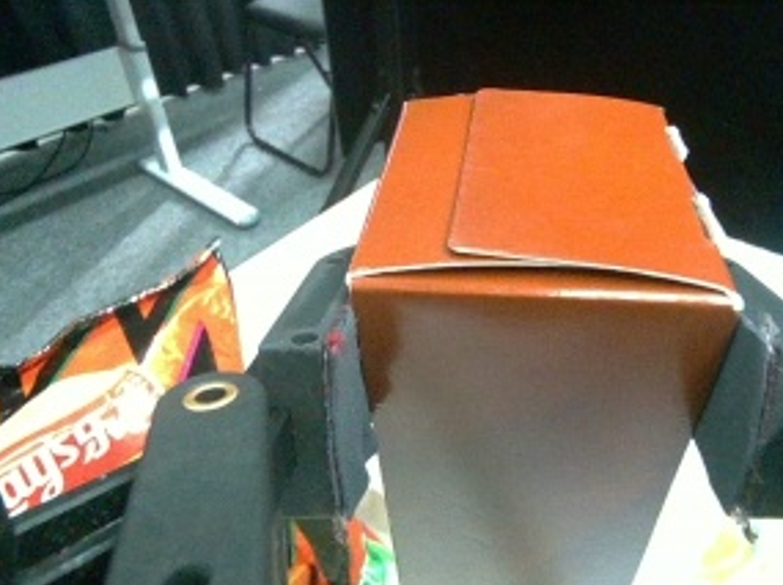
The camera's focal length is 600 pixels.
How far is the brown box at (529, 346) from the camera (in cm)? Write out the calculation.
Actual span ~ 5.2 cm
Edges: (361, 346), (726, 346)
Apparent span = 726 - 361 = 365 px
Distance from the camera = focal length * actual span / apparent span = 600 * 5.2 / 365 = 8.5 cm
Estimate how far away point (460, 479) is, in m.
0.11
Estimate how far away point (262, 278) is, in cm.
51.2
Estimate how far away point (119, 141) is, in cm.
192.9
